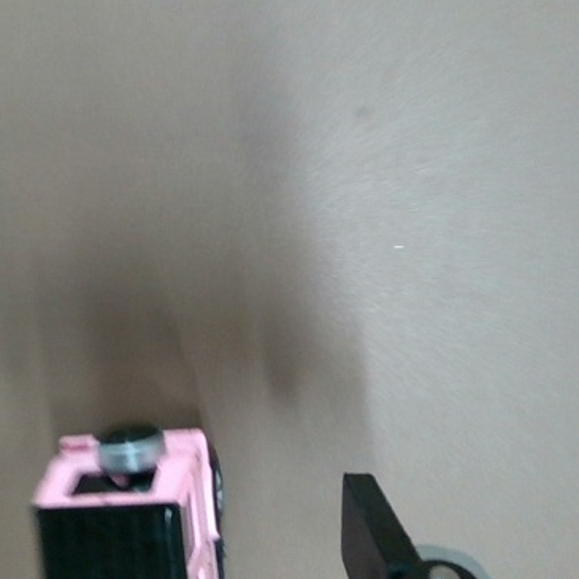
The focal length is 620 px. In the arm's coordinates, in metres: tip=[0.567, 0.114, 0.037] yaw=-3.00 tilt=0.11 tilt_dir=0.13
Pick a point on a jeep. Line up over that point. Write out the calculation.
Jeep: at (134, 546)
Spot straight below the gripper: (161, 485)
Error right in the image ≈ -0.004 m
Error up in the image ≈ -0.007 m
Image right, in the arm's axes = (cos(yaw), sin(yaw)) = (cos(-3.00), sin(-3.00)) = (-0.990, -0.141)
Image up, in the arm's axes = (-sin(yaw), cos(yaw)) = (0.141, -0.990)
Move = error right × image right + error up × image up = -0.004 × (-0.990, -0.141) + (-0.007) × (0.141, -0.990) = (0.003, 0.007) m
Goal = tip + move = (0.567, 0.114) + (0.003, 0.007) = (0.570, 0.121) m
Length of the move = √(0.003² + 0.007²) = 0.008 m
Already lined up (within 0.02 m)? 0.008 < 0.02, so yes
